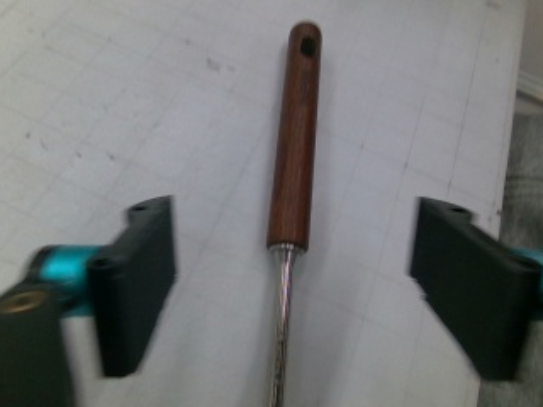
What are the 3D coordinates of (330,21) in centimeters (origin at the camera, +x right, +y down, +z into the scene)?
(3.5, -11.0, 22.2)

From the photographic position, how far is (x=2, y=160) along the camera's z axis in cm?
15.4

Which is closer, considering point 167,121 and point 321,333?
point 321,333

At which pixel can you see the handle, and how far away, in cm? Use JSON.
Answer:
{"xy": [292, 138], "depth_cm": 16.4}

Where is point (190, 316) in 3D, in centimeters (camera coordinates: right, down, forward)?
(-3.1, 4.4, 14.1)

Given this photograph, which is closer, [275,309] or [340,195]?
[275,309]

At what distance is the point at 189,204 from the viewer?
160mm

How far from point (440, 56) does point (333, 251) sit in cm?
14.6

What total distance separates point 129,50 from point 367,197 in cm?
14.4

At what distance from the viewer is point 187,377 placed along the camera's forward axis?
0.434 ft

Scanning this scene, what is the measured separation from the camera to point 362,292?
156mm

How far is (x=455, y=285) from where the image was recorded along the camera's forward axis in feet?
0.278

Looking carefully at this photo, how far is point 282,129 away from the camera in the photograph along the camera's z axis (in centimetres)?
17.0

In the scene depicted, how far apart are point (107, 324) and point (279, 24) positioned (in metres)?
0.197

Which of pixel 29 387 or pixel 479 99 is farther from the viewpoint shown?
pixel 479 99

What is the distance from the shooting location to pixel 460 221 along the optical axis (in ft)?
0.289

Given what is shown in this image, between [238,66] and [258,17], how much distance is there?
0.041m

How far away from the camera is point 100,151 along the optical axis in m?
0.163
